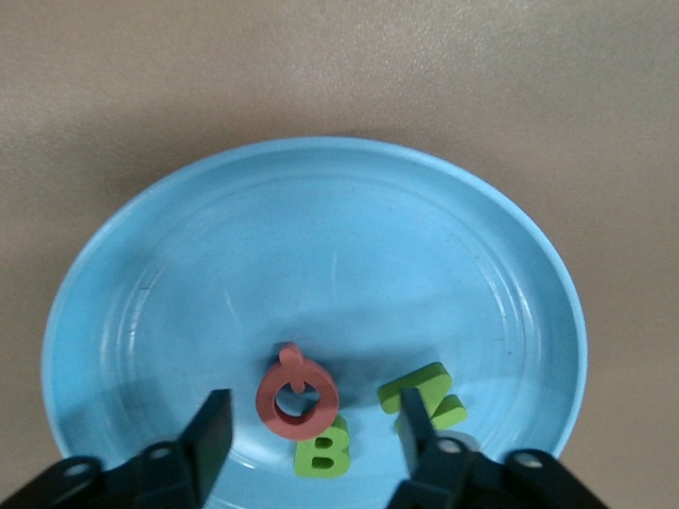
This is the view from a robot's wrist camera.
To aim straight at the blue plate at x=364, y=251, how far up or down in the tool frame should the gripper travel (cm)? up by 6
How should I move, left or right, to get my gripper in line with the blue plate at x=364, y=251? right
